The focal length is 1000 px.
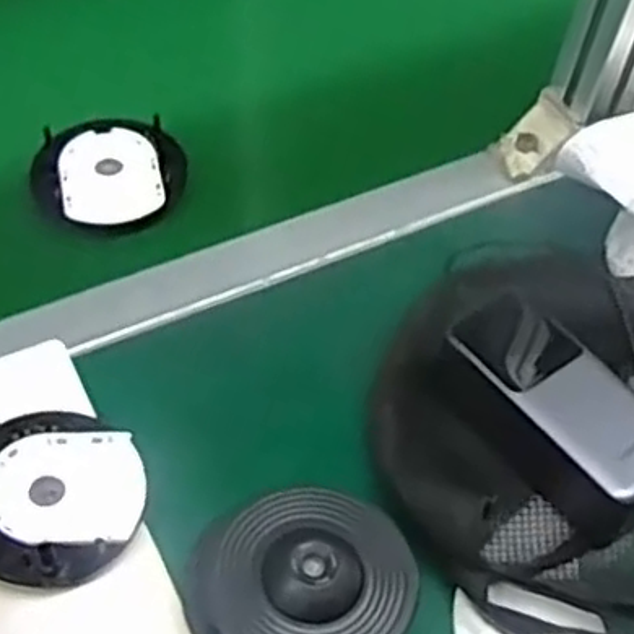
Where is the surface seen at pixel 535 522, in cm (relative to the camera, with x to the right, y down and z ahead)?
(10.9, 10.4, 50.0)

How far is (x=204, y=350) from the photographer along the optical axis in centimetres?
57.2

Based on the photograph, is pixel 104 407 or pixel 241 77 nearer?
pixel 104 407

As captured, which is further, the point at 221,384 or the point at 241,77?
the point at 241,77

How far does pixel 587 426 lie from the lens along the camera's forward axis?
1.582 feet

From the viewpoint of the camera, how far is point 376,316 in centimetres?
64.1

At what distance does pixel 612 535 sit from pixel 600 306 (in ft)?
0.40

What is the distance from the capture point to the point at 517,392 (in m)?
0.49

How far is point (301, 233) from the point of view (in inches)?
24.22

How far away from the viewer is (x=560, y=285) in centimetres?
55.1

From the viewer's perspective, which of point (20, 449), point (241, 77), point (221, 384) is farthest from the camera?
point (241, 77)

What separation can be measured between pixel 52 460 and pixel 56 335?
3.52 inches

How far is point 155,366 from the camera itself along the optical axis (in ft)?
1.80

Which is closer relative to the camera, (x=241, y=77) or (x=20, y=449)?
(x=20, y=449)

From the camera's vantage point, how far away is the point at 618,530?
50.5cm

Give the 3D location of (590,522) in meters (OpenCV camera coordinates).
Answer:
(0.138, 0.105, 0.508)

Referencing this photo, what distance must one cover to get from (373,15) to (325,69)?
0.07 metres

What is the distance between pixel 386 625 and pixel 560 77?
36.7 cm

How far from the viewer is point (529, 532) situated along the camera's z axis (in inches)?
19.50

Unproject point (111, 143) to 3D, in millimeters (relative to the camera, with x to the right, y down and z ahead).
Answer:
(-129, -107, 626)

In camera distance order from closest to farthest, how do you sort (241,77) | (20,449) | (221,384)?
(20,449)
(221,384)
(241,77)

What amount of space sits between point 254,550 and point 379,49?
659mm

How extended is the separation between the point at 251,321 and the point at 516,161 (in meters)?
0.20
